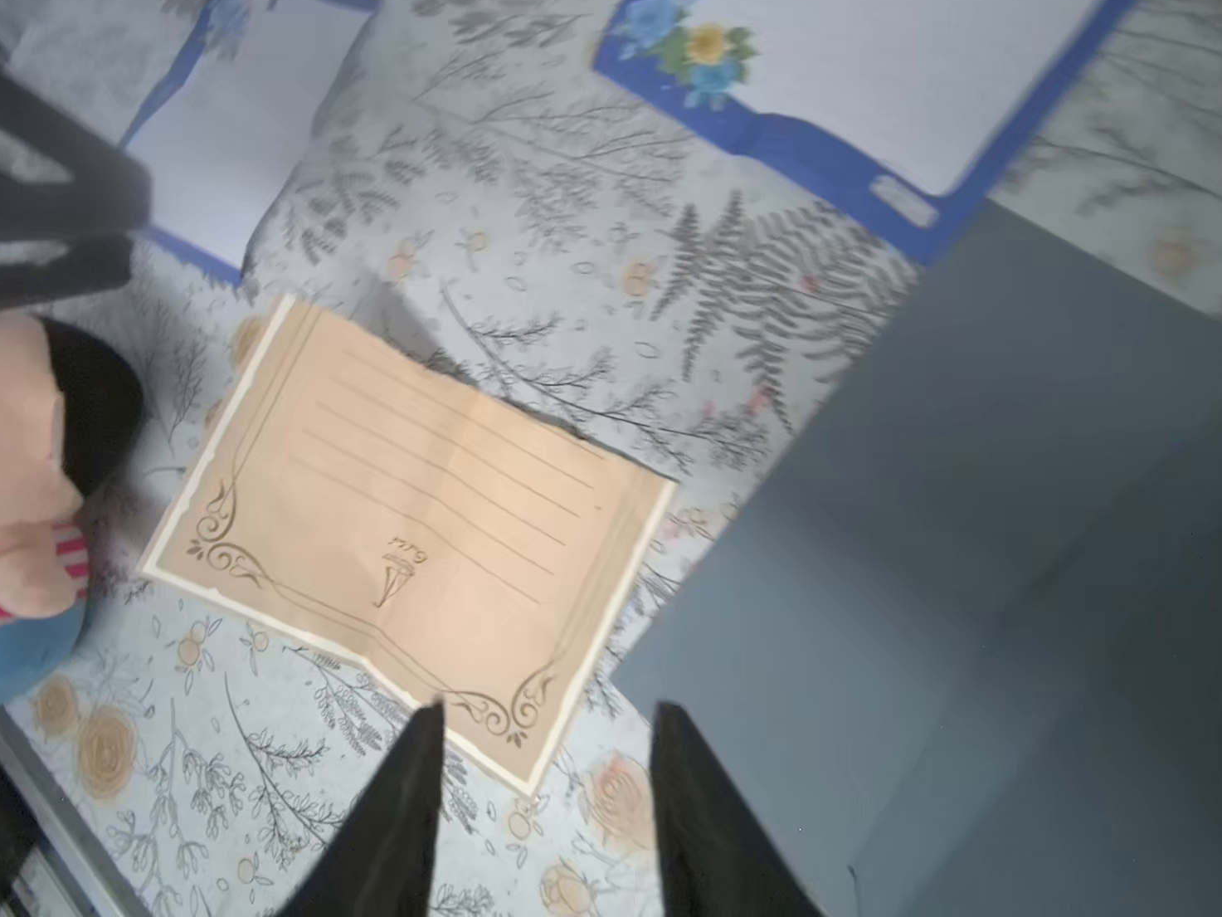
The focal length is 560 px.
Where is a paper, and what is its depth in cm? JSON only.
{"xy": [422, 526], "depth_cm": 25.1}
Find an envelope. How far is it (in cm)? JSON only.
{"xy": [1051, 569], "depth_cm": 18.4}
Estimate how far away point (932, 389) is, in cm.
20.2
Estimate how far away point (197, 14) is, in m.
0.343
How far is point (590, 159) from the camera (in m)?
0.254
